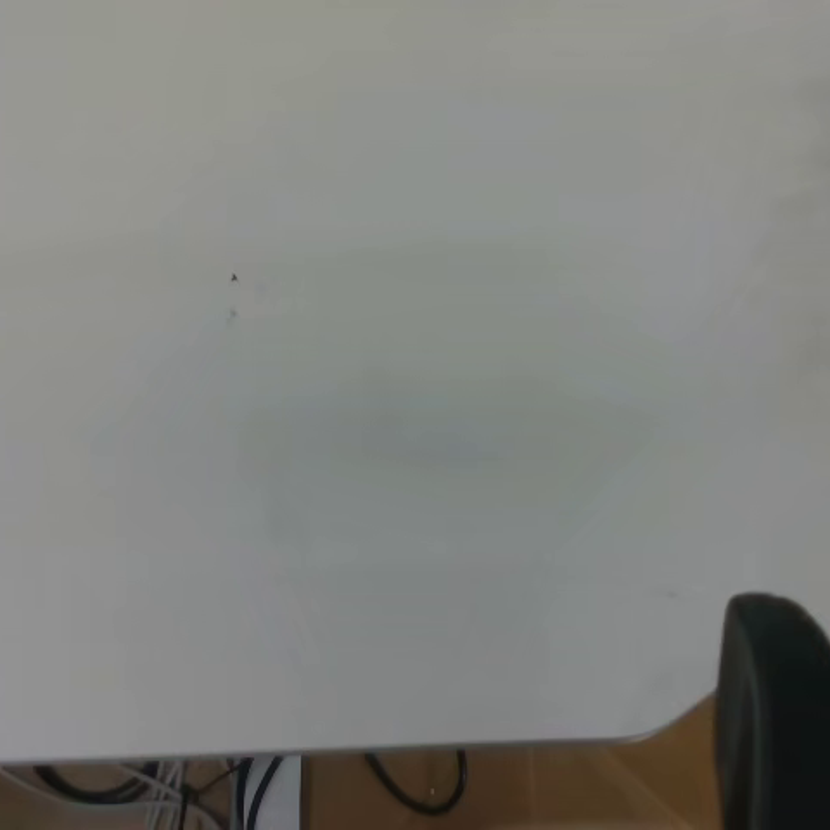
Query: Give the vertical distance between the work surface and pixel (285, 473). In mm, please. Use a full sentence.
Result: Measured up from the work surface, pixel (285, 473) is at 0mm.
